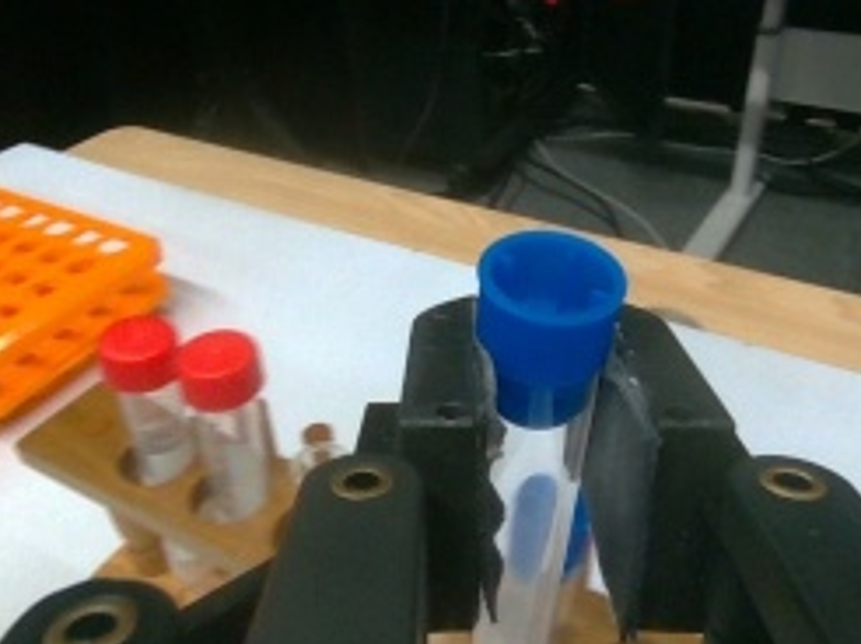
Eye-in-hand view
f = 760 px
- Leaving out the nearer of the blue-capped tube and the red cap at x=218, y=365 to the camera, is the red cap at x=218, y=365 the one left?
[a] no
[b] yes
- [b]
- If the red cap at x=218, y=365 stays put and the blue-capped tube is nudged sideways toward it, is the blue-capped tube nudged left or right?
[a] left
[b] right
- [a]
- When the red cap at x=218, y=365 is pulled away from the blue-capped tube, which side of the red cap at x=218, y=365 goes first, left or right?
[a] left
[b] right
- [a]
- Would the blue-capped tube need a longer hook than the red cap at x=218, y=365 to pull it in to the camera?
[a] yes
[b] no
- [b]
